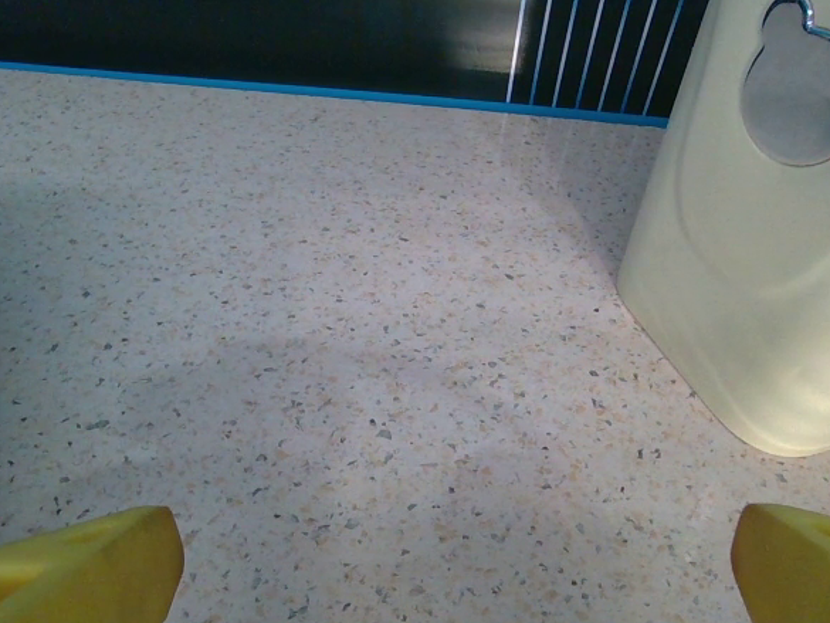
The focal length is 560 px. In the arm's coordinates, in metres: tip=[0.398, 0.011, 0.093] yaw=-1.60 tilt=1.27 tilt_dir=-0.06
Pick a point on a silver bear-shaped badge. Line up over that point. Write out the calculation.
Silver bear-shaped badge: pixel (816, 75)
Spot straight below the gripper: below the picture
Offset right in the picture ≈ 0.097 m
Offset up in the picture ≈ 0.115 m
Picture right, in the arm's axes = (cos(yaw), sin(yaw)) = (cos(-1.60), sin(-1.60)) = (-0.029, -1.000)
Picture up, in the arm's axes = (-sin(yaw), cos(yaw)) = (1.000, -0.029)
Move = offset right × picture right + offset up × picture up = 0.097 × (-0.029, -1.000) + 0.115 × (1.000, -0.029) = (0.112, -0.100) m
New position = tip + move = (0.398, 0.011) + (0.112, -0.100) = (0.510, -0.089) m
Length of the move = √(0.112² + (-0.100)²) = 0.150 m
Lined up to begin with (within 0.02 m)? 0.150 ≥ 0.02, so no
